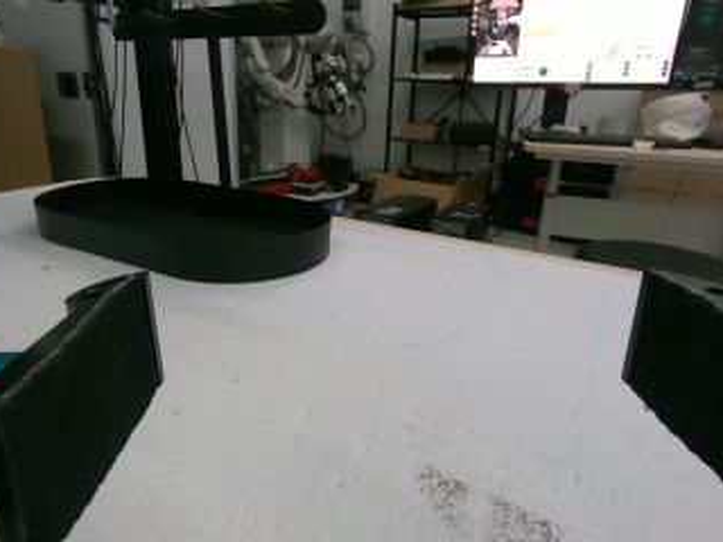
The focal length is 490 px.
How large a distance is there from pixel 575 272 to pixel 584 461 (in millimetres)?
229

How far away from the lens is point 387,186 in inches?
109.16

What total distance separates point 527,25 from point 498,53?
11.1 cm

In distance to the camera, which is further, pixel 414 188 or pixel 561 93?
pixel 414 188

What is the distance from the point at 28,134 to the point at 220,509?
219.9cm

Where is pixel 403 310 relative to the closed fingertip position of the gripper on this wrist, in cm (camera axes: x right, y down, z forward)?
(2.3, 1.9, 20.4)

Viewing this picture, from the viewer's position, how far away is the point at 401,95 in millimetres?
3328

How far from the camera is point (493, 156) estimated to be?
2.893m

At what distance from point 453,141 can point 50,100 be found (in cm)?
212.5

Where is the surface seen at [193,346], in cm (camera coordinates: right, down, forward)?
(-9.1, 4.1, 26.2)

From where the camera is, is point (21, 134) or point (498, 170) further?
point (498, 170)

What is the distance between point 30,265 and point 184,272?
12.6 cm

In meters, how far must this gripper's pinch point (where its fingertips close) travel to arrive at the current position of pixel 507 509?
0.107

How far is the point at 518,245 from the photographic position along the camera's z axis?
103.15 inches

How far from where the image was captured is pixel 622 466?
0.635ft

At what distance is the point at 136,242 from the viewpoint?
35.7 centimetres

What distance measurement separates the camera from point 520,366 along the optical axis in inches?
10.20

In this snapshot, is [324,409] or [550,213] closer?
[324,409]

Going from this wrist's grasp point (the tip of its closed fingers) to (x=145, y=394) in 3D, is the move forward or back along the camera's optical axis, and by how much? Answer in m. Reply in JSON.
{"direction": "back", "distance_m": 0.024}

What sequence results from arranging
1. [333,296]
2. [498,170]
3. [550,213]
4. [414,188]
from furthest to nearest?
1. [498,170]
2. [414,188]
3. [550,213]
4. [333,296]

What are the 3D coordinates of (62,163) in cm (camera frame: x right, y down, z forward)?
(-142.3, -51.0, 225.6)

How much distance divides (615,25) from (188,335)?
1.648 metres

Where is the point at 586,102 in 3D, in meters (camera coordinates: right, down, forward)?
(1.242, -0.933, 2.767)

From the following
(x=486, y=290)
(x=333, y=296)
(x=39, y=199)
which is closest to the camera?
(x=333, y=296)

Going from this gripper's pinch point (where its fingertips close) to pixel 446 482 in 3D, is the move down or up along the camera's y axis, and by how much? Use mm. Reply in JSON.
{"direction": "down", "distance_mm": 71}

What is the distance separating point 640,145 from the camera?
4.346 feet

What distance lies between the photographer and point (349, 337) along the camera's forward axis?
279mm
